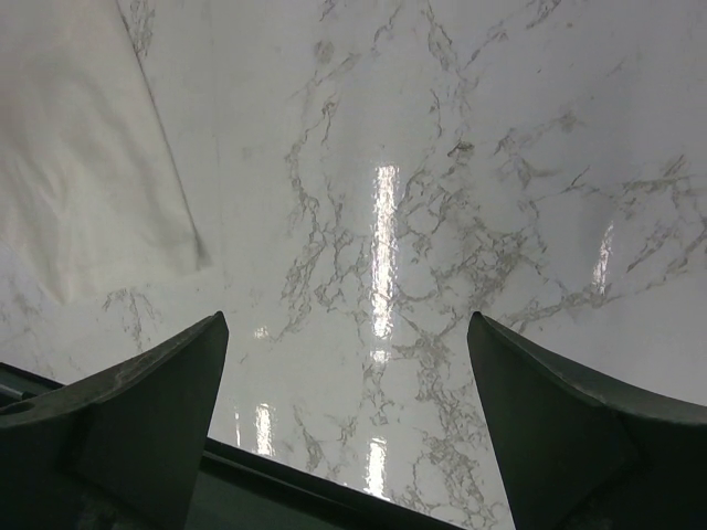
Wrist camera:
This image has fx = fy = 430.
| point column 472, row 330 distance from point column 489, row 80 (centimeters) | 13.0 |
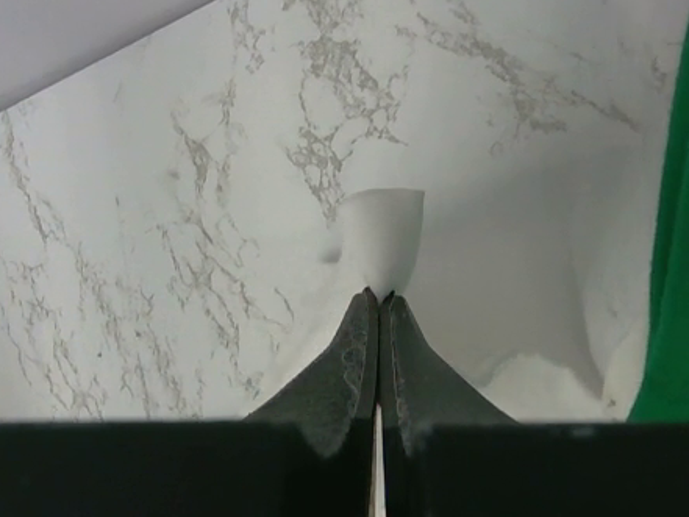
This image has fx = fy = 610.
| point column 32, row 74 distance from point column 322, row 63 (centimeters) | 22.1 |
